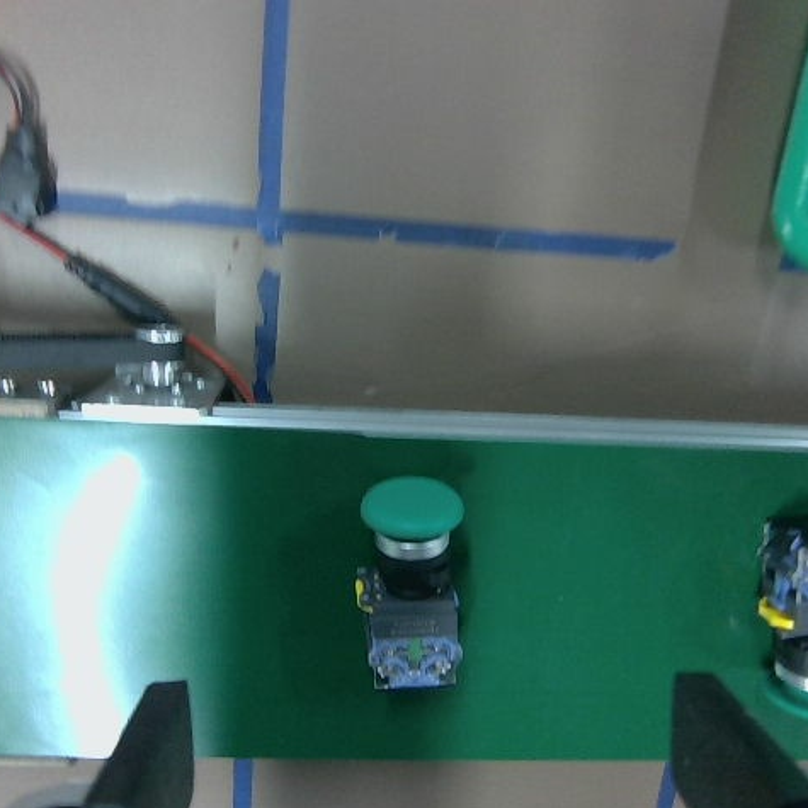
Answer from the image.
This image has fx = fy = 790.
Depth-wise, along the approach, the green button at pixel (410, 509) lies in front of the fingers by 0.144 m.
